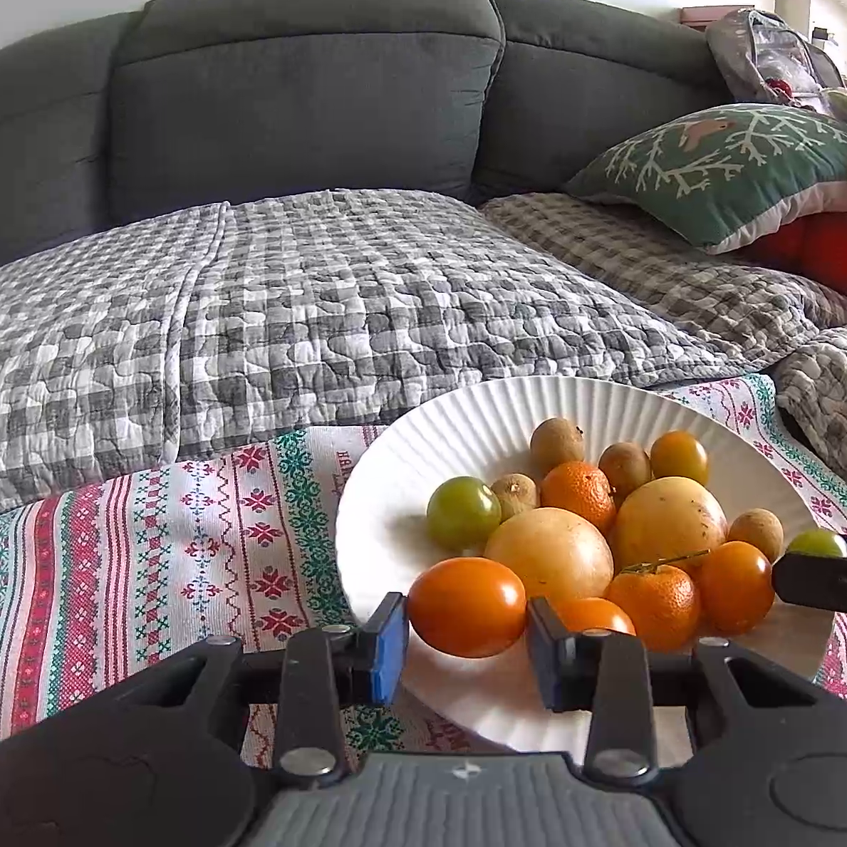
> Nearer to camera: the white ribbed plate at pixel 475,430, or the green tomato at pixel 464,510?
The green tomato is nearer.
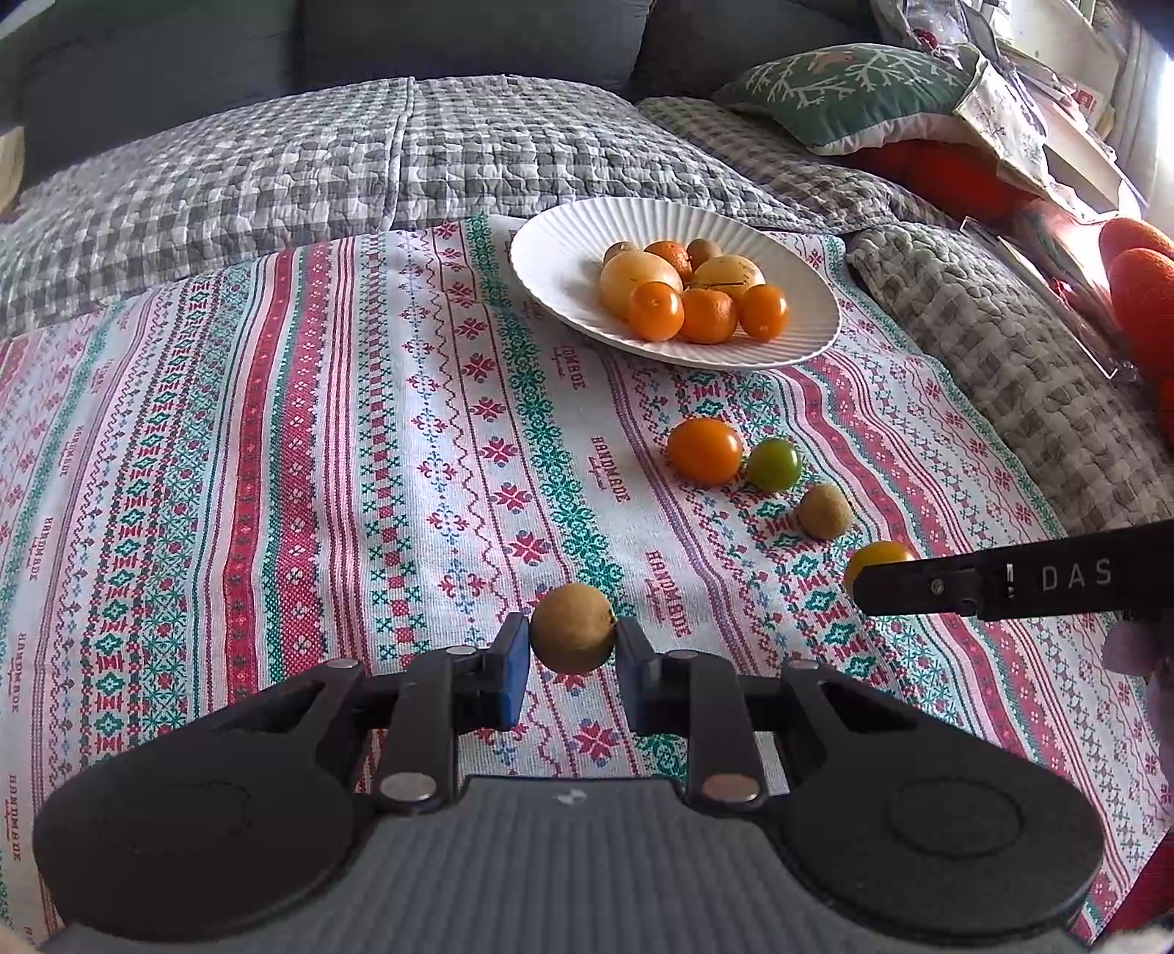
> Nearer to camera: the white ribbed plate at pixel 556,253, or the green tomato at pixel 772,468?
The green tomato is nearer.
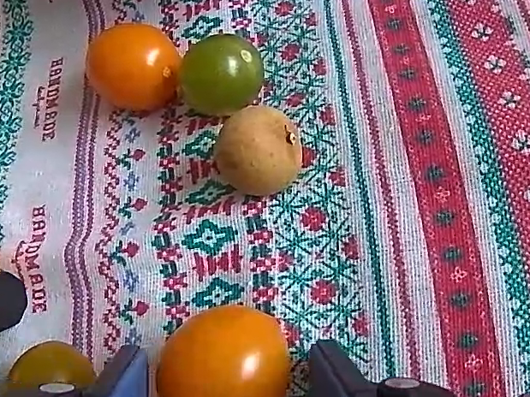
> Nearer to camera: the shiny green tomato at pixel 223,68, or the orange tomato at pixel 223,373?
The orange tomato is nearer.
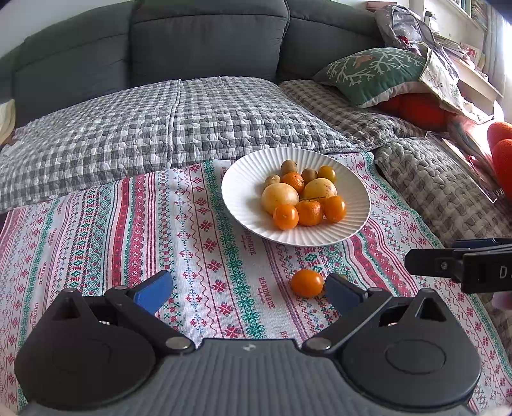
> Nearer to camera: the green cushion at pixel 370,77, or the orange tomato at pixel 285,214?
The orange tomato is nearer.
